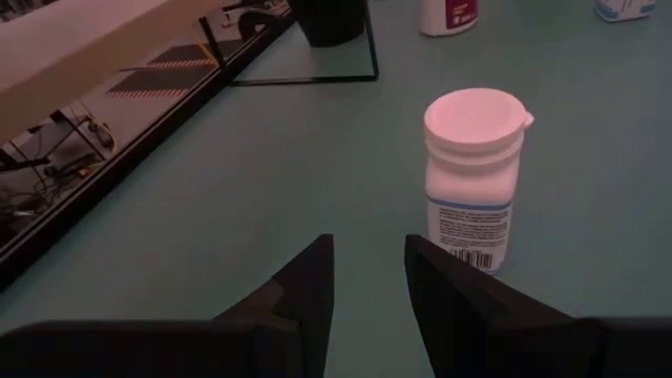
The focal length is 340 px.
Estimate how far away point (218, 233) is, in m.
0.246
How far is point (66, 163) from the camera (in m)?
2.292
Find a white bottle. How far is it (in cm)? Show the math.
Pixel: (473, 179)
Edge pixels: (426, 168), (516, 186)
Size in pixels = √((516 − 426)² + (186 − 168)²) = 92 px
Physical size ≈ 3.6 cm
Distance from the camera = focal length × physical size / size in pixels = 340 × 3.6 / 92 = 13.3 cm
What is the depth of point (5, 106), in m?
0.101
